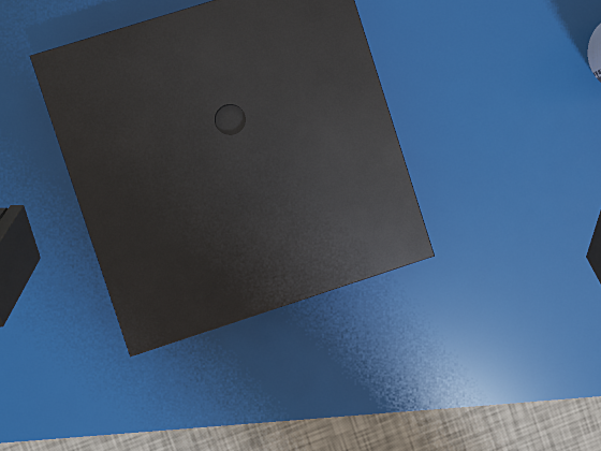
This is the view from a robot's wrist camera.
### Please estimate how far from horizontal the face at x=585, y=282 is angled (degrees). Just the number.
0

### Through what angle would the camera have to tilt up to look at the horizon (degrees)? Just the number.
86

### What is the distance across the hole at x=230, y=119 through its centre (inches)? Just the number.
0.6

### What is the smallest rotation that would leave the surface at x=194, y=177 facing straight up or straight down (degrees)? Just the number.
0

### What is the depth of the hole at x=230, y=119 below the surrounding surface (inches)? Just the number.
0.2

